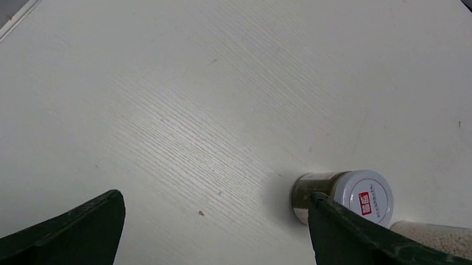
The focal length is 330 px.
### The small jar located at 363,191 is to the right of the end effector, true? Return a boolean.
true

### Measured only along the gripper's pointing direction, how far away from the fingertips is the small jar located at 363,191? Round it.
Roughly 9 cm ahead of the tips.

